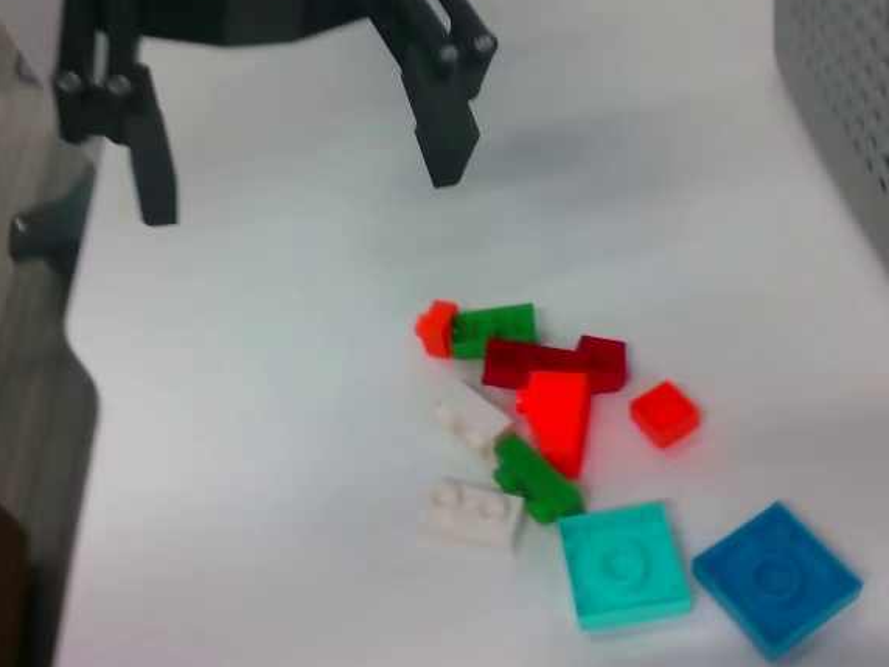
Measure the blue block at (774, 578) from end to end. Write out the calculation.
Physical span ≈ 3.2 cm
Edge pixels: (732, 616), (817, 541)
Span in the image = sqrt((817 - 732)^2 + (616 - 541)^2) = 113 px
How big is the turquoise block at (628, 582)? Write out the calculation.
Physical span ≈ 3.2 cm
Edge pixels: (614, 511), (637, 622)
Span in the image = sqrt((637 - 614)^2 + (622 - 511)^2) = 113 px
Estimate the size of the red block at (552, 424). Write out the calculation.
Physical span ≈ 3.1 cm
Edge pixels: (550, 463), (555, 373)
Span in the image = sqrt((555 - 550)^2 + (463 - 373)^2) = 90 px
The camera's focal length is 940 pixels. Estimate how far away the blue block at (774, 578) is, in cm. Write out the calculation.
Distance = focal length * physical span / span in the image = 940 * 3.2 / 113 = 26.6 cm
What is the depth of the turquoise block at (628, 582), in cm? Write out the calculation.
Distance = focal length * physical span / span in the image = 940 * 3.2 / 113 = 26.6 cm
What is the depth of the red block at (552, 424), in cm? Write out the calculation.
Distance = focal length * physical span / span in the image = 940 * 3.1 / 90 = 32.4 cm
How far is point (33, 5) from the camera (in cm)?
72.8
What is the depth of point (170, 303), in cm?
41.0
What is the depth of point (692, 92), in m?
0.416
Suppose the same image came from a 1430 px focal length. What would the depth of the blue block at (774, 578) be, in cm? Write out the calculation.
Distance = focal length * physical span / span in the image = 1430 * 3.2 / 113 = 40.5 cm
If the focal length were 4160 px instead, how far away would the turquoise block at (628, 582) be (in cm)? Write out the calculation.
Distance = focal length * physical span / span in the image = 4160 * 3.2 / 113 = 117.8 cm
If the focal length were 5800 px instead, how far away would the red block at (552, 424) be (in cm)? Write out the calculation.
Distance = focal length * physical span / span in the image = 5800 * 3.1 / 90 = 199.8 cm
